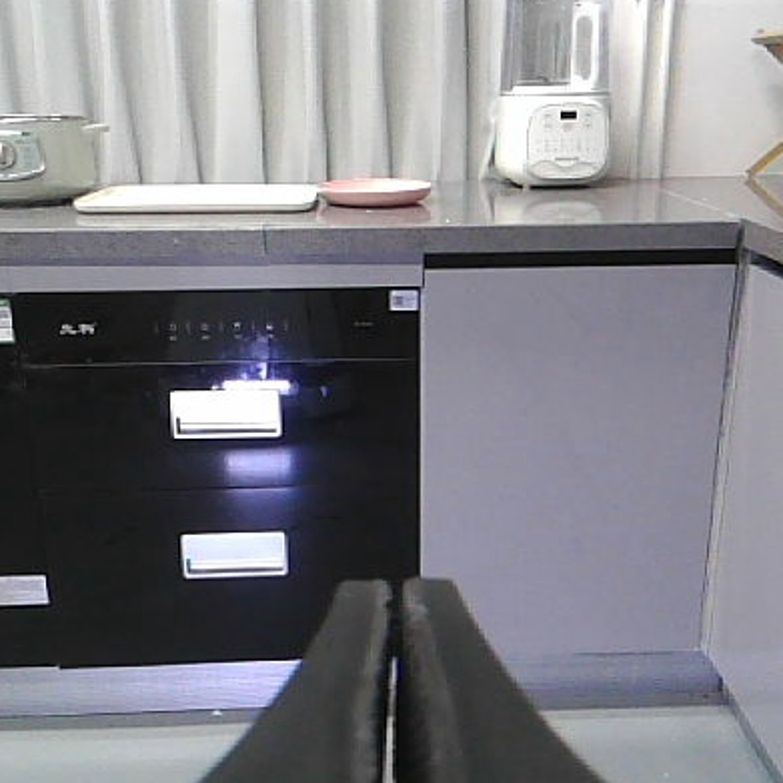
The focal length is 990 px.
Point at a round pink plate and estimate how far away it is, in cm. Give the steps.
Pixel: (375, 191)
Edge pixels: (319, 192), (429, 192)
Span in pixels = 429 - 319 = 110 px
True span ≈ 18.2 cm
Depth = focal length × true span / span in pixels = 990 × 18.2 / 110 = 163.8 cm
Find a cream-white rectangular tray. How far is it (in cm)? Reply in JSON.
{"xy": [195, 199], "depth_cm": 166.8}
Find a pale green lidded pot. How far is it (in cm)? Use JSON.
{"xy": [9, 157], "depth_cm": 160.3}
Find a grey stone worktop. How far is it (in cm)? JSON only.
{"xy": [559, 209], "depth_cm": 158.8}
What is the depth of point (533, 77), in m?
1.93
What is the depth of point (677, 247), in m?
1.44
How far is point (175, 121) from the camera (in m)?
1.96
